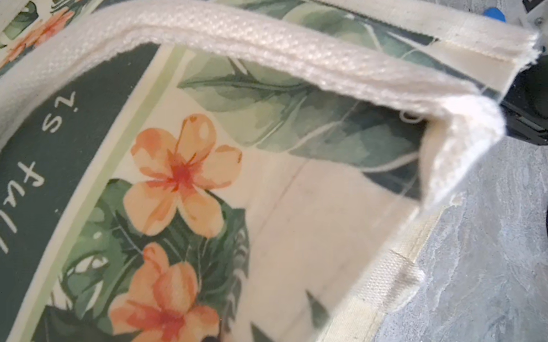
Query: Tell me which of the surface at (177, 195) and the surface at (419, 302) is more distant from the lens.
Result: surface at (419, 302)
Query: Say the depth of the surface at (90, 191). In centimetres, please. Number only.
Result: 13.2
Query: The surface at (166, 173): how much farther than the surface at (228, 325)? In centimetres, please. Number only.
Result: 2.6
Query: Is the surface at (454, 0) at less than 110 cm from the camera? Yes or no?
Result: Yes.
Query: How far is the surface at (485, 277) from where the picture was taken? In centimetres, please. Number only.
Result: 47.4
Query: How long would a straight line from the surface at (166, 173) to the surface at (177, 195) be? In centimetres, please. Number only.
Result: 0.9
